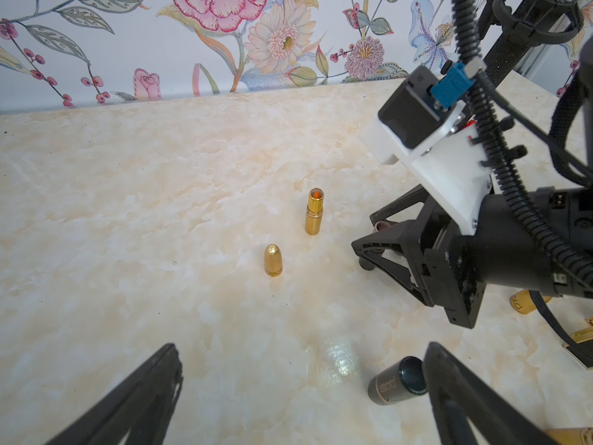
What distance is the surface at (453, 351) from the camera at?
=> 23.2 centimetres.
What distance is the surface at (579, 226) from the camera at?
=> 11.7 centimetres.
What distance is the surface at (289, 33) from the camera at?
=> 47.4 centimetres.
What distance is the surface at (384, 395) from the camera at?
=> 18.0 centimetres.
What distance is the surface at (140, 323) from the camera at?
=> 23.8 centimetres.
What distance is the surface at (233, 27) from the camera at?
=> 44.5 centimetres.
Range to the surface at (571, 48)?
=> 55.9 centimetres.
